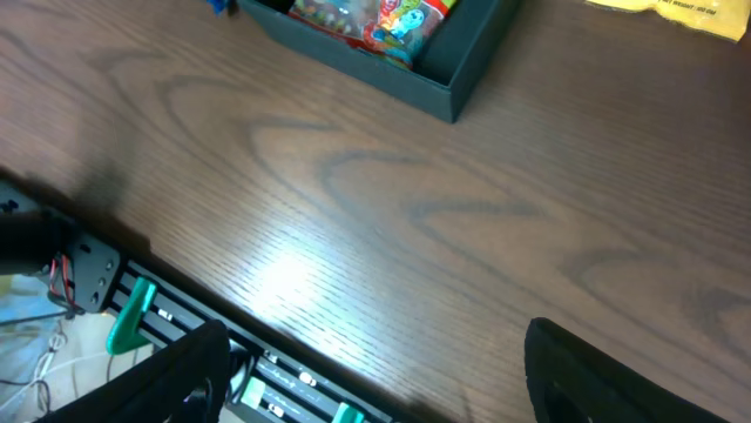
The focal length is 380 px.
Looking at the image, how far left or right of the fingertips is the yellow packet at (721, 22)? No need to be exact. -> right by 0.26 m
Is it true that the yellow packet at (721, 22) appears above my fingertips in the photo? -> yes
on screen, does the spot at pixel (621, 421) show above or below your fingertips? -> below
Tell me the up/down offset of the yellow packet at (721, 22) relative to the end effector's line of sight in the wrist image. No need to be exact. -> up by 0.08 m
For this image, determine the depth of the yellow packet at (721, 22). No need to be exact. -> about 0.28 m
